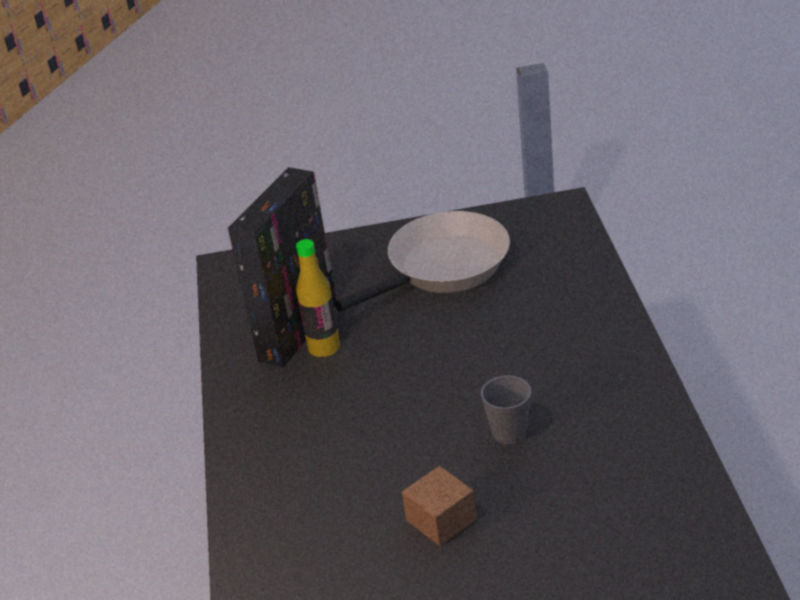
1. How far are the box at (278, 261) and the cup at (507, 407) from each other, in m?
Straight line: 0.50 m.
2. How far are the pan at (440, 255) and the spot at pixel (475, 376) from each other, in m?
Straight line: 0.38 m.
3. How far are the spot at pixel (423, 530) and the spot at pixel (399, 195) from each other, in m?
Straight line: 2.19 m.
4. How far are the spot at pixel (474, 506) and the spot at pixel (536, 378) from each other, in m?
Straight line: 0.35 m.
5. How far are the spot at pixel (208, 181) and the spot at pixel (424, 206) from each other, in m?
Straight line: 0.75 m.
